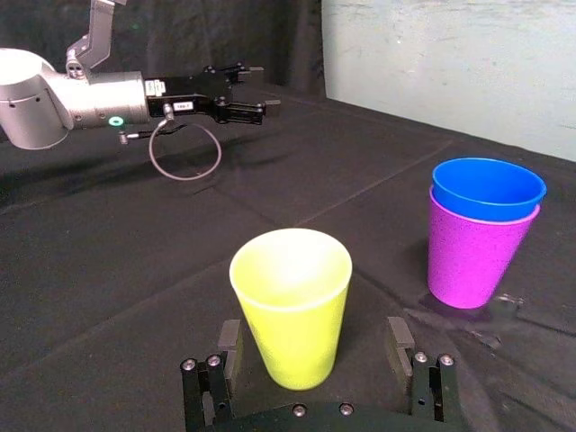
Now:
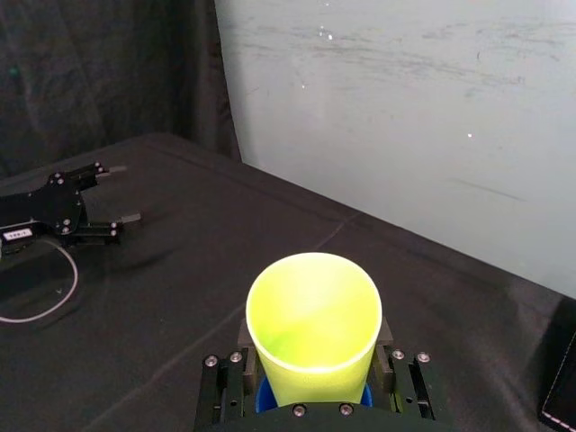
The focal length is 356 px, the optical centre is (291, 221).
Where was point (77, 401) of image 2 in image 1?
[231, 235]
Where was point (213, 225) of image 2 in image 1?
[325, 139]
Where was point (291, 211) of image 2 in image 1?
[397, 133]
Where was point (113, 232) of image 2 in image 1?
[259, 110]
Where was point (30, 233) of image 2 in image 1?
[191, 107]
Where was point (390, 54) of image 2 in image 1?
out of view
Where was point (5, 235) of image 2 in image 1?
[174, 105]
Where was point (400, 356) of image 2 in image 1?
on the gripper
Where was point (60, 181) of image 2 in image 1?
[213, 71]
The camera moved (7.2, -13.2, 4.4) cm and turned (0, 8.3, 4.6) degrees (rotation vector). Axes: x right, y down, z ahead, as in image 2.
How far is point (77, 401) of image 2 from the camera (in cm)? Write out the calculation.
In image 1: (231, 235)
Lens distortion: small
Without the rotation = (231, 235) rotated by (0, -8.3, -4.6) degrees = (178, 243)
Parallax in y = 243 - 401 = -158 px
Pixels from centre = 243 - 221 = 22 px
Depth = (focal length × move down - pixels from centre × move ahead) / parallax = (356 × (-13.2) - 22 × 4.4) / (-158) = (-4699.2 - 96.8) / (-158) = -4796 / (-158) = 30.4 cm
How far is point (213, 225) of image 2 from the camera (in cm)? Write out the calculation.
In image 1: (325, 139)
Lens distortion: small
Without the rotation = (325, 139) rotated by (0, -8.3, -4.6) degrees = (267, 139)
Parallax in y = 139 - 225 = -86 px
Pixels from centre = 139 - 221 = -82 px
Depth = (focal length × move down - pixels from centre × move ahead) / parallax = (356 × (-13.2) - (-82) × 4.4) / (-86) = (-4699.2 - (-360.8)) / (-86) = -4338.4 / (-86) = 50.4 cm
